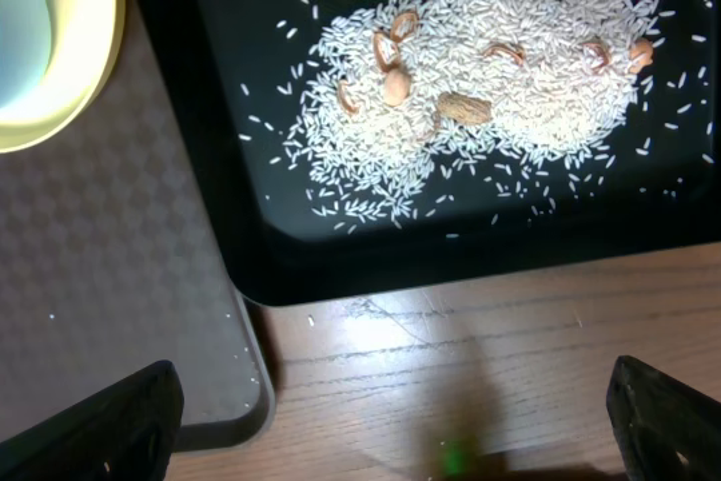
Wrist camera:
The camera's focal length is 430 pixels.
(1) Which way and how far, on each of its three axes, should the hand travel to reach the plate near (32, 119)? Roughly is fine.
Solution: Left 8 in / up 1 in / forward 7 in
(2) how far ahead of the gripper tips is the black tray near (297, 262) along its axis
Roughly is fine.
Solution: Approximately 6 in
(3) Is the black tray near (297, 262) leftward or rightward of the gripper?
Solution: Left
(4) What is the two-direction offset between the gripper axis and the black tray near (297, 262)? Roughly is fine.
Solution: Left 2 in / down 2 in
